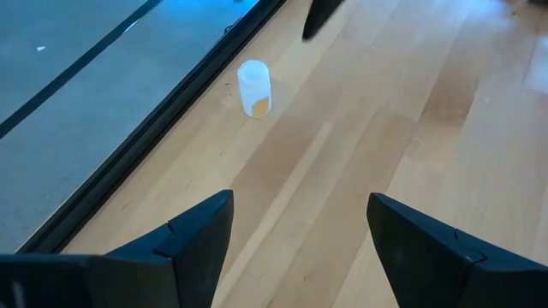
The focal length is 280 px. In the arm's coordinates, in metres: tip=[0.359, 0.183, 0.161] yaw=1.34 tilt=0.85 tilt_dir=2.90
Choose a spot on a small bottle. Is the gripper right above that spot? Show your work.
Small bottle: pixel (253, 74)
Where the gripper would land: (286, 264)
Error right in the picture ≈ -0.033 m
Error up in the picture ≈ 0.170 m
Picture right, in the arm's axes = (cos(yaw), sin(yaw)) = (cos(1.34), sin(1.34)) = (0.229, 0.973)
Picture up, in the arm's axes = (-sin(yaw), cos(yaw)) = (-0.973, 0.229)
Move = error right × picture right + error up × picture up = -0.033 × (0.229, 0.973) + 0.170 × (-0.973, 0.229) = (-0.173, 0.007) m
New position = tip + move = (0.359, 0.183) + (-0.173, 0.007) = (0.186, 0.190) m
Length of the move = √((-0.173)² + 0.007²) = 0.173 m
Lined up (within 0.02 m)? 0.173 ≥ 0.02, so no
